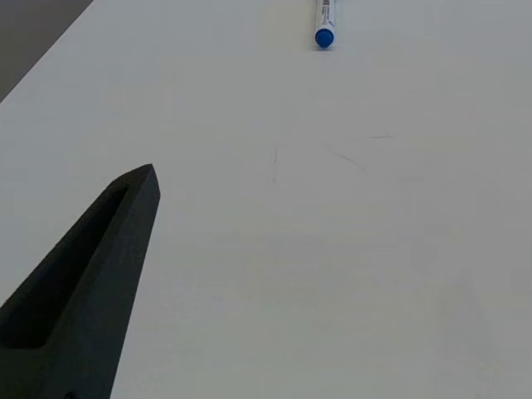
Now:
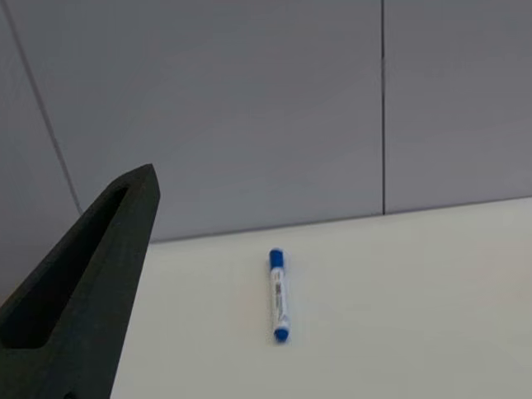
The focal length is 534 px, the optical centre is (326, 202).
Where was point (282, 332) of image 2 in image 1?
[326, 34]
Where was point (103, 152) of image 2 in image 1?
out of view
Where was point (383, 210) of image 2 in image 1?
out of view
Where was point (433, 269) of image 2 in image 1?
[519, 14]
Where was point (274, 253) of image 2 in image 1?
out of view
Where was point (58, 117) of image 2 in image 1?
out of view
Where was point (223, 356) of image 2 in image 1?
[250, 52]
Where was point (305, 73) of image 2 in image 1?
out of view
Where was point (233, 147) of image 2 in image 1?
out of view
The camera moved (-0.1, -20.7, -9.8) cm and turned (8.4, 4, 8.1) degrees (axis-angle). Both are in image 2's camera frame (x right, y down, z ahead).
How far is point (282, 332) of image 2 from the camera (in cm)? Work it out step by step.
Same point in image 1: (326, 34)
Lens distortion: small
With the camera's turn undone = (326, 34) rotated by (-8.4, -4, -8.1) degrees = (272, 120)
Parallax in y = 120 - 332 = -212 px
Pixels from centre = 120 - 202 = -82 px
Depth = (focal length * move down - pixels from centre * move ahead) / parallax = (534 * (-20.7) - (-82) * (-9.8)) / (-212) = (-11053.8 - 803.6) / (-212) = -11857.4 / (-212) = 55.9 cm
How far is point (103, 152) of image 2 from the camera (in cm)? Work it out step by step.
Same point in image 1: out of view, so can't triangulate
Estimated depth ≈ 64.3 cm
